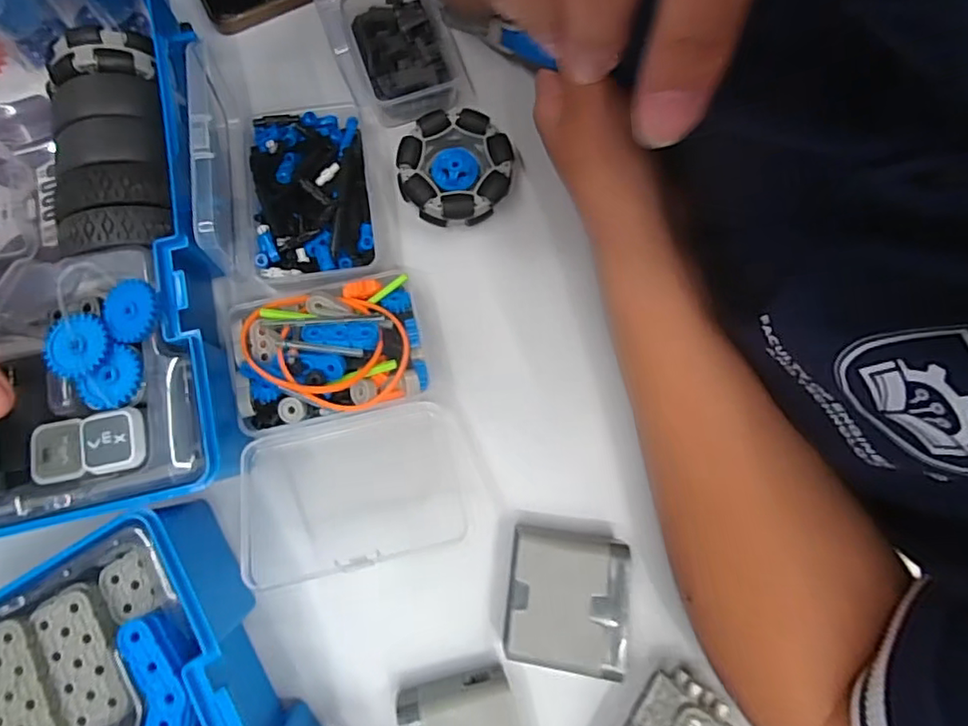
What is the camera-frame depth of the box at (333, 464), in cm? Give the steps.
Opposite edges: (355, 278), (353, 569)
Real size across the view ≈ 14.3 cm
Size in pixels = sqrt((355 - 353)^2 + (569 - 278)^2) = 291 px
Focal length ≈ 580 px
Depth = focal length * real size / size in pixels = 580 * 14.3 / 291 = 28.5 cm
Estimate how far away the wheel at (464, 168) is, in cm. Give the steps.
Opposite edges: (395, 164), (518, 164)
Real size across the view ≈ 6.7 cm
Size in pixels = 518 - 395 = 123 px
Depth = focal length * real size / size in pixels = 580 * 6.7 / 123 = 31.6 cm
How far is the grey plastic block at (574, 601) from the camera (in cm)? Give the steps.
Opposite edges: (566, 527), (566, 673)
Real size across the view ≈ 6.7 cm
Size in pixels = 673 - 527 = 146 px
Depth = focal length * real size / size in pixels = 580 * 6.7 / 146 = 26.6 cm
